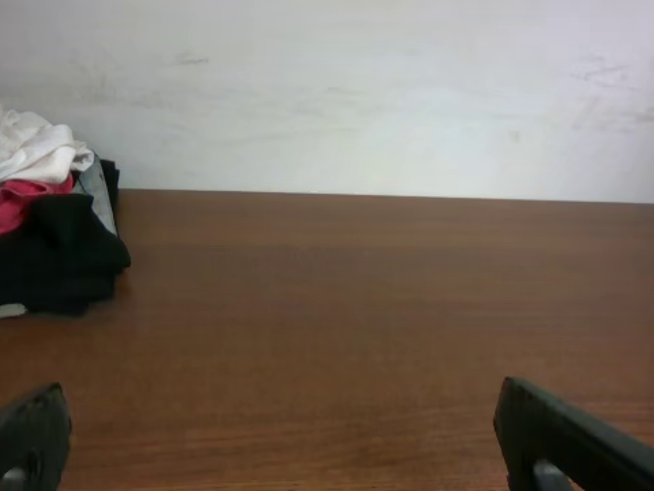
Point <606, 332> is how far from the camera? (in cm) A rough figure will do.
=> I'd say 44 cm.
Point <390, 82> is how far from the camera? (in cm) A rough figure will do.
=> I'd say 59 cm.
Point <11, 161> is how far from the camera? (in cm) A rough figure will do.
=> I'd say 35 cm.
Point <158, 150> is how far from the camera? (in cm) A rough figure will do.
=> I'd say 57 cm.
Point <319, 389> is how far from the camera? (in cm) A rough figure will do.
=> I'd say 33 cm.
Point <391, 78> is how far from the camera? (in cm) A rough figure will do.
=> I'd say 58 cm.
